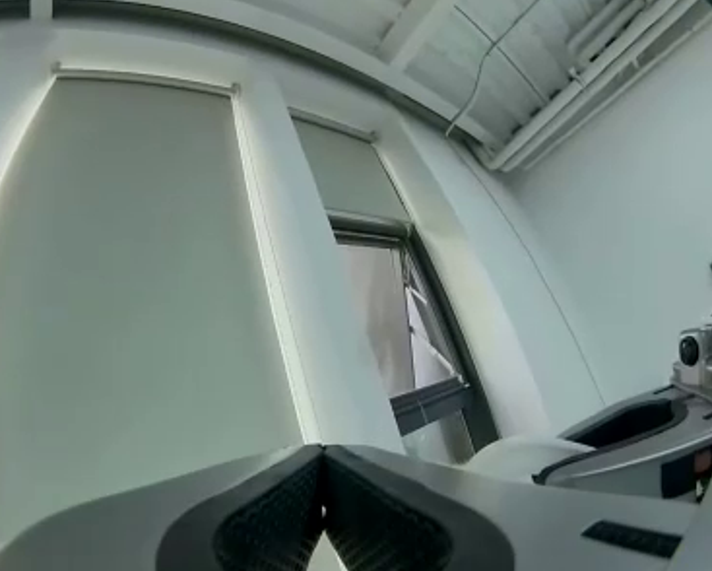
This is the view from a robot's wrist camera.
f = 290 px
Prompt: how far is the spot at pixel (291, 371) from the spot at pixel (163, 107) in real life
Measure in cm.
Response: 105.9

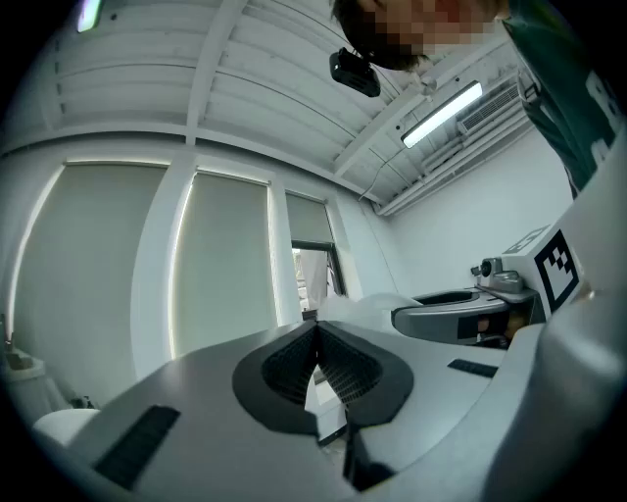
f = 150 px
Prompt: how far is the spot at pixel (394, 242) from the spot at pixel (320, 295) in real life
Measure in cm.
Response: 167.2

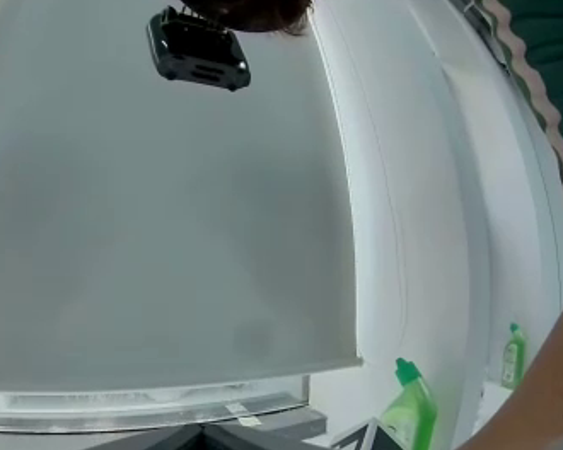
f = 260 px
Prompt: how far is the spot at pixel (140, 324) from the spot at pixel (24, 237) in real life
Measure in cm.
Response: 19.4

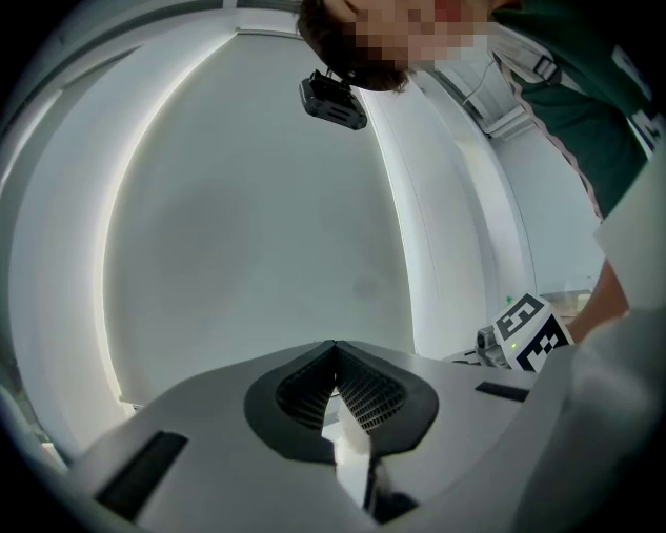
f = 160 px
Prompt: how far is the spot at pixel (258, 330) from the spot at pixel (441, 304) in real life
Measure in cm.
Response: 40.1

